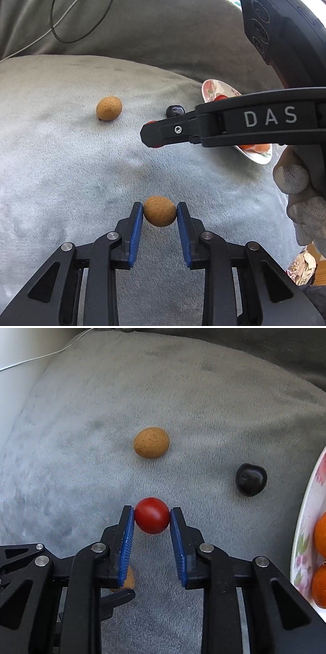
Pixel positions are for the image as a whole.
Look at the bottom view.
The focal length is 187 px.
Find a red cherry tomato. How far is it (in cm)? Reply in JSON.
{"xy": [152, 515], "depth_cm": 11.6}
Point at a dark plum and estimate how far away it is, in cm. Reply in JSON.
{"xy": [250, 480], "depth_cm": 11.8}
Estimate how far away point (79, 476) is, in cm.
19.7
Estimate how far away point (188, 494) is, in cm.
14.8
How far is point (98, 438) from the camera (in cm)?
19.8
